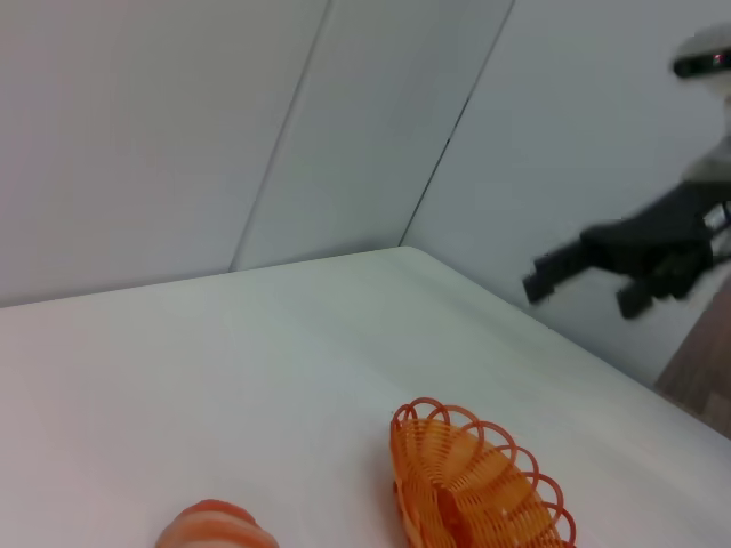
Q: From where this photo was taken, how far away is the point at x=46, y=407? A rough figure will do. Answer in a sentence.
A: The distance from the camera to the point at x=46, y=407 is 42 centimetres.
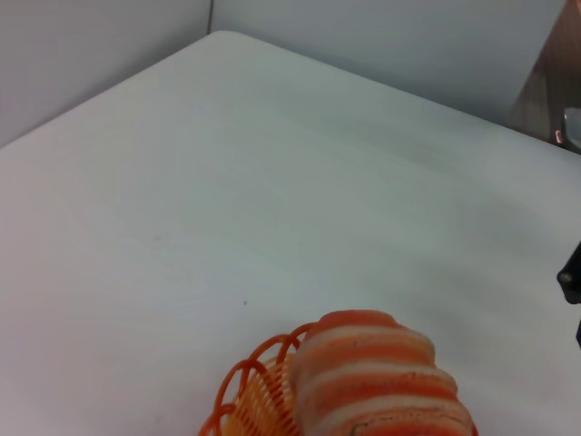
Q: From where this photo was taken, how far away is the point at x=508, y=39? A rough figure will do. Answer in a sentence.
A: The distance from the camera to the point at x=508, y=39 is 62 centimetres.
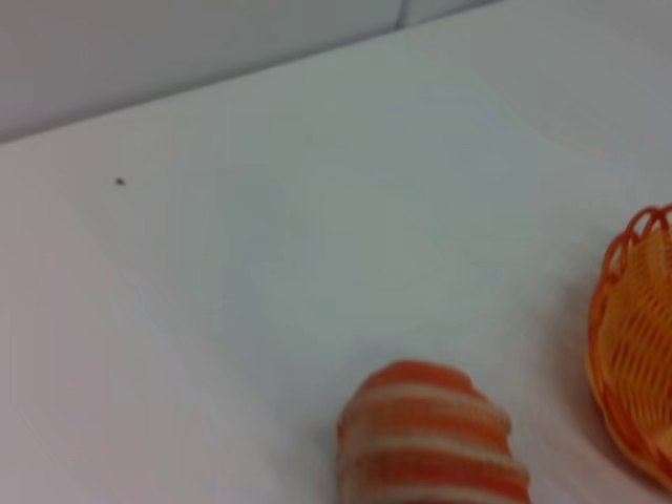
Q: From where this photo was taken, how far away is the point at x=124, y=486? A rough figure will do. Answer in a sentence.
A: The distance from the camera to the point at x=124, y=486 is 22 centimetres.
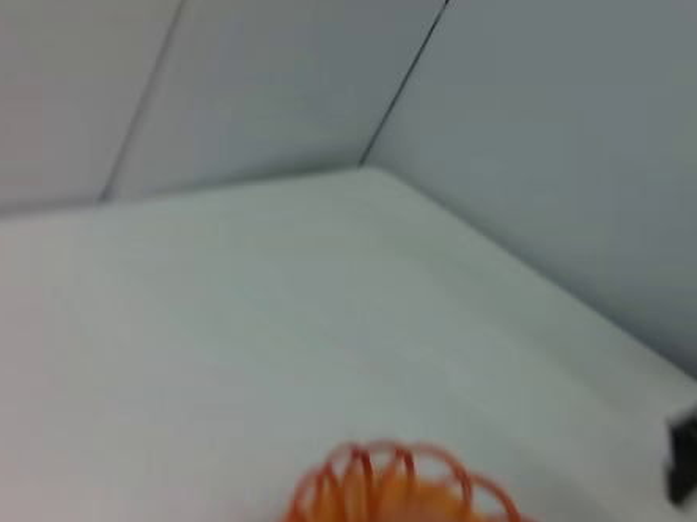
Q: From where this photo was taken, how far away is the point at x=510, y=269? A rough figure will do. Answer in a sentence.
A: The distance from the camera to the point at x=510, y=269 is 85 centimetres.
